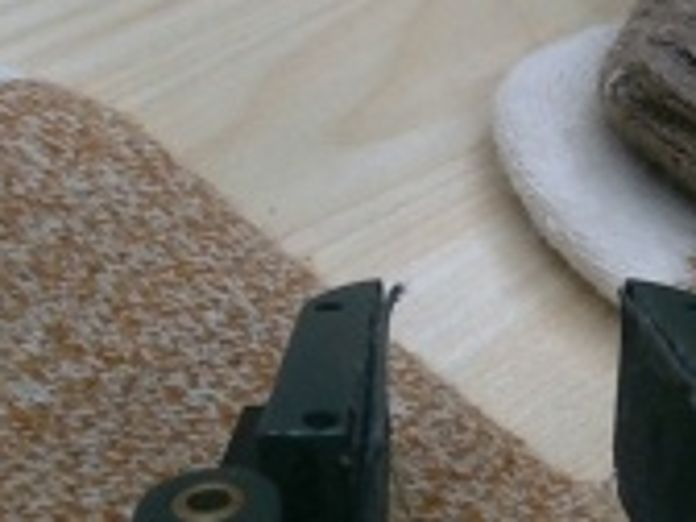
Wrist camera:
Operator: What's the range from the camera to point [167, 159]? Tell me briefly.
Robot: The camera is separated from point [167, 159] by 17.1 cm.
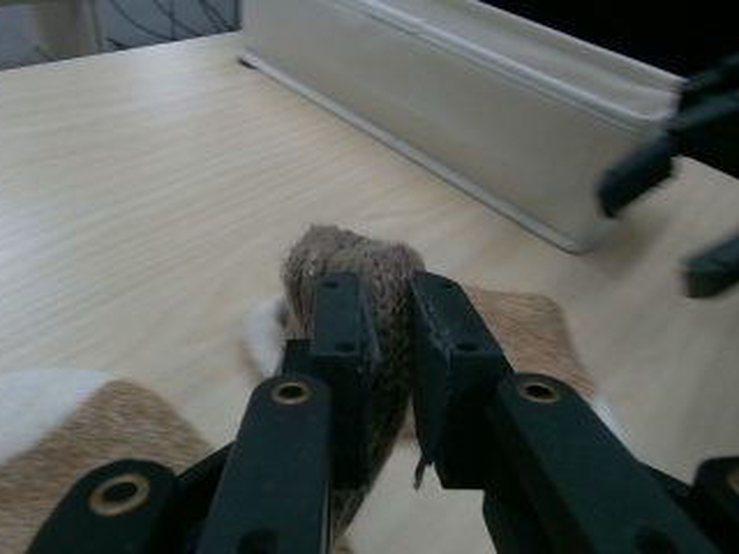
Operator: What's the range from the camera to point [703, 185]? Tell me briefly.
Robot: The camera is separated from point [703, 185] by 50.9 cm.
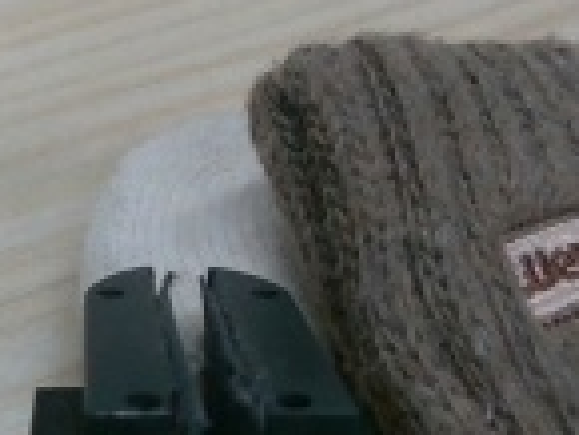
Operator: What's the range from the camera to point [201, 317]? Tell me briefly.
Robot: The camera is separated from point [201, 317] by 11.0 cm.
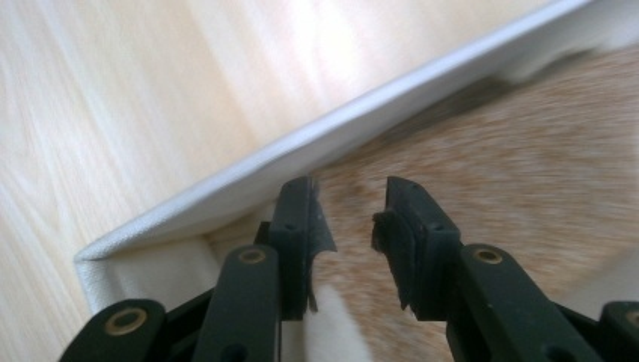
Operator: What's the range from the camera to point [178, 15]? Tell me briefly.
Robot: The camera is separated from point [178, 15] by 19.4 cm.
